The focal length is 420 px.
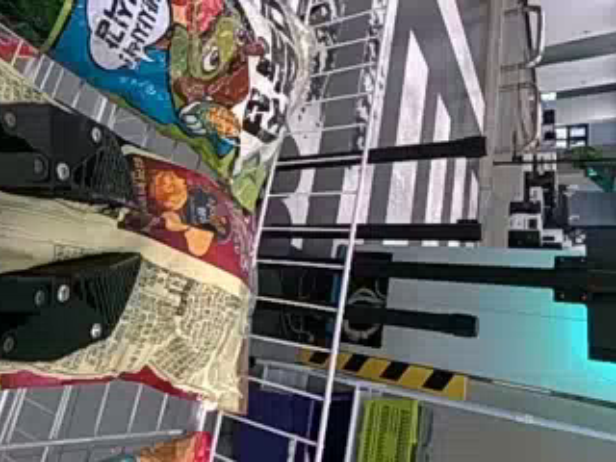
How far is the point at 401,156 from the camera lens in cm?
163.3

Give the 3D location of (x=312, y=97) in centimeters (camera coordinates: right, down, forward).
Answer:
(2.0, -70.7, 221.0)

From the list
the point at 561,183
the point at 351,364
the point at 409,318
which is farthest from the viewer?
the point at 561,183

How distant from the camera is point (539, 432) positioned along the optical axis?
1.531 meters

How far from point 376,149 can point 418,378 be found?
99.3cm

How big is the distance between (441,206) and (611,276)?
12.064ft

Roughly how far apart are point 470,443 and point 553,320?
569 millimetres

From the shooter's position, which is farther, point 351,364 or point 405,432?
point 351,364

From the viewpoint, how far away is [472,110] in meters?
5.646

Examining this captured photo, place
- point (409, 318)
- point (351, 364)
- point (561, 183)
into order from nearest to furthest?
point (409, 318) → point (351, 364) → point (561, 183)

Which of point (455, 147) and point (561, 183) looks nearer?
point (455, 147)

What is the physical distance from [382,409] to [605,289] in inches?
34.40

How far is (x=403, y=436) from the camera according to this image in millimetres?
1502

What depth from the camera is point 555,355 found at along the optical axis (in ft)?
5.379

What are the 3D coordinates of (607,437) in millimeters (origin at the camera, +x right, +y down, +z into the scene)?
(882, 614, 1301)

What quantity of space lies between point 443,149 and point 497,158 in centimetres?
582.6

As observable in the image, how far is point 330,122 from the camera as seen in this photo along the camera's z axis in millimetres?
2448

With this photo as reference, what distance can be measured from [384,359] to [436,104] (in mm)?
3091

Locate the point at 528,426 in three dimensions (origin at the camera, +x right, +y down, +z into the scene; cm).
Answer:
(78.7, 70.3, 155.5)

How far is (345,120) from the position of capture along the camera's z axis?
2.598 metres

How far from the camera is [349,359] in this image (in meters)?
2.008

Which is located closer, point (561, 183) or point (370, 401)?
point (370, 401)

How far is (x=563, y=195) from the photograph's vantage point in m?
8.829
